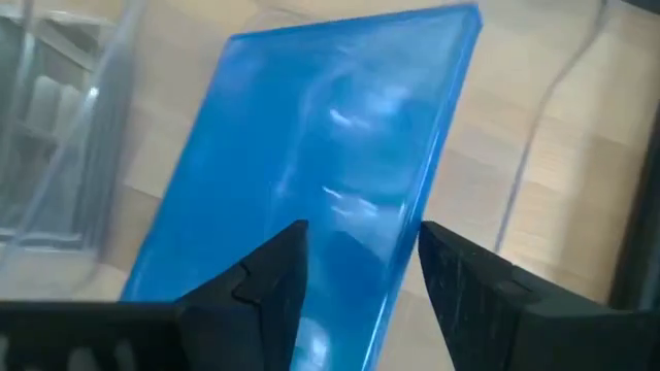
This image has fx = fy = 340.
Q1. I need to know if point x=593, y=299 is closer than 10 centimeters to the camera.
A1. No

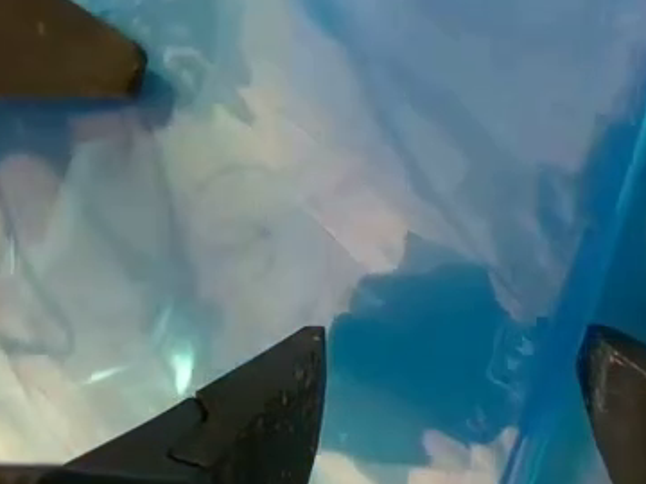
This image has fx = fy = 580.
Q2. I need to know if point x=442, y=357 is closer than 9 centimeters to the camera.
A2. No

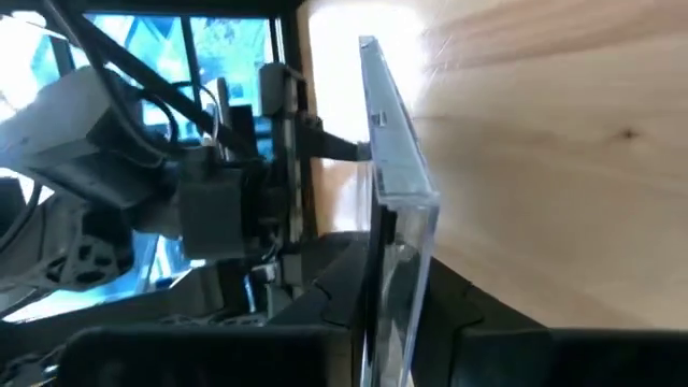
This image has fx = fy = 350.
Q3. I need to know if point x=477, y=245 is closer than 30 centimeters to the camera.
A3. Yes

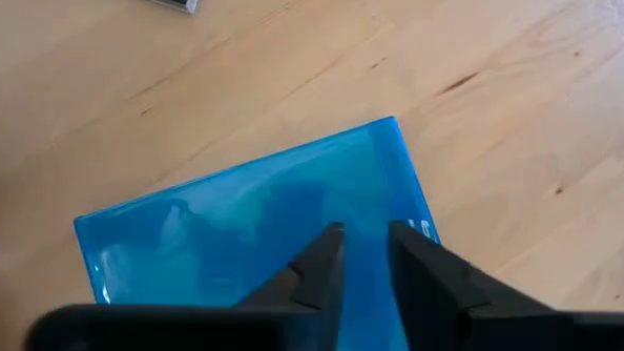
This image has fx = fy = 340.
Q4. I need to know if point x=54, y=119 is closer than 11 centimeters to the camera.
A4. No

